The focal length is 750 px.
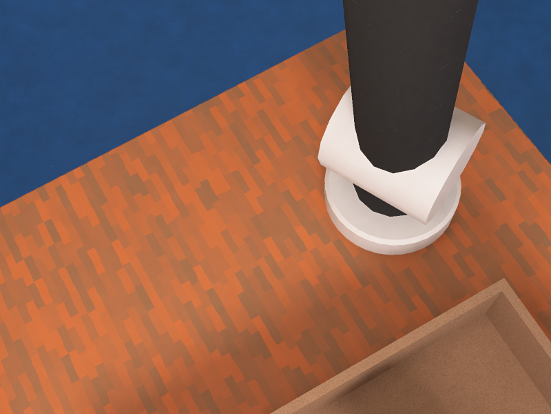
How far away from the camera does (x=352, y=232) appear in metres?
0.737

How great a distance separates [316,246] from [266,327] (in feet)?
0.317

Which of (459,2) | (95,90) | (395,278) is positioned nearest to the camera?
(459,2)

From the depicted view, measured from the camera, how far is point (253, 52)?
170.6cm

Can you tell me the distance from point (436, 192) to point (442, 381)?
0.624 feet

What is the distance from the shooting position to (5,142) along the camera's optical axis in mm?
1641

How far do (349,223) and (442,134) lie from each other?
0.560 ft

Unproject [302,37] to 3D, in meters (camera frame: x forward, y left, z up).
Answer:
(1.715, -0.062, 0.384)

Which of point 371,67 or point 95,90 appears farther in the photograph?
point 95,90

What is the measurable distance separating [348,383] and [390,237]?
0.501 ft

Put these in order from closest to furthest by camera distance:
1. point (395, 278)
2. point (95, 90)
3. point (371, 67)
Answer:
point (371, 67) → point (395, 278) → point (95, 90)

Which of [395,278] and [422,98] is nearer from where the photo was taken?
[422,98]

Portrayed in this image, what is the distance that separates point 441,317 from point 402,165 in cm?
13.9

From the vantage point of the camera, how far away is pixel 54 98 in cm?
168.1

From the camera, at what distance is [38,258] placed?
0.773 meters

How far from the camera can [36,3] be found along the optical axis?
1.790 meters

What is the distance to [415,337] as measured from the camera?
64.6 cm

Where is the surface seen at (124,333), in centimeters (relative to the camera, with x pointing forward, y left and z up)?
(73.7, 14.8, -12.3)

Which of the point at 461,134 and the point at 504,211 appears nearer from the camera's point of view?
the point at 461,134

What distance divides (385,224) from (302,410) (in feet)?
0.649

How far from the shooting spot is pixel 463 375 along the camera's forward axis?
0.702m

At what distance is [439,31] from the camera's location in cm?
41.4

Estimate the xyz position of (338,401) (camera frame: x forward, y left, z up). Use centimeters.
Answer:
(69.8, -5.8, -17.9)
